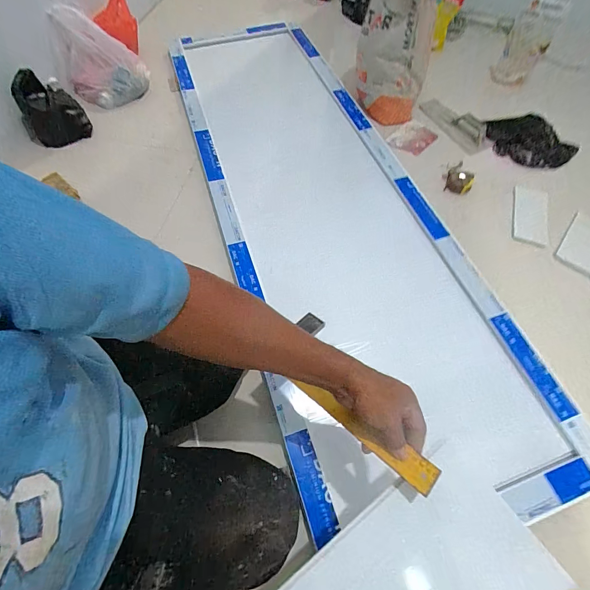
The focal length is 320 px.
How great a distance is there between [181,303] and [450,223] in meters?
0.88

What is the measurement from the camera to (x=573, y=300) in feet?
2.69

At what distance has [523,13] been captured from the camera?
1083 mm

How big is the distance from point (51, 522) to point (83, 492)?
5.3 cm

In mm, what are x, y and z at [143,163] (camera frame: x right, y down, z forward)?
(-538, -466, 1109)

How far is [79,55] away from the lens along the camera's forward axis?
1054 millimetres

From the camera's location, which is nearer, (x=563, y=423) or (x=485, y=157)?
(x=563, y=423)

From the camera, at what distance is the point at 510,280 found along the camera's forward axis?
0.86 m

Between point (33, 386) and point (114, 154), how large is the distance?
1194 mm

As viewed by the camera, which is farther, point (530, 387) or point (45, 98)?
point (45, 98)

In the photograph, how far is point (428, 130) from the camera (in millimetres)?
1092

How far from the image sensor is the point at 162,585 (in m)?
0.40

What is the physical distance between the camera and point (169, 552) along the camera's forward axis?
408mm

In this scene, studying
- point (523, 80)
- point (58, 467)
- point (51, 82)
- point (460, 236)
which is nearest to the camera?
point (58, 467)

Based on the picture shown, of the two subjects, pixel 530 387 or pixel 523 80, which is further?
pixel 523 80

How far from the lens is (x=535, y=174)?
100.5 centimetres

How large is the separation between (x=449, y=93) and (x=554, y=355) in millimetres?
1057

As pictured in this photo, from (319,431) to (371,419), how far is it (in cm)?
30.5

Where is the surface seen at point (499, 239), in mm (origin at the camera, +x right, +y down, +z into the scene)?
(568, -157, 908)

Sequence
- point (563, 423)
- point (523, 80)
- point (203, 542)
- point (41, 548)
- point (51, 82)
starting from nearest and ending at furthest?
point (41, 548), point (203, 542), point (563, 423), point (51, 82), point (523, 80)

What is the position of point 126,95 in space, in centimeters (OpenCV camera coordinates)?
(-61.7, -72.6, 112.9)

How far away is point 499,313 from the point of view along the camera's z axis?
784mm

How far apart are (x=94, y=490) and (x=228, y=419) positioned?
407 millimetres
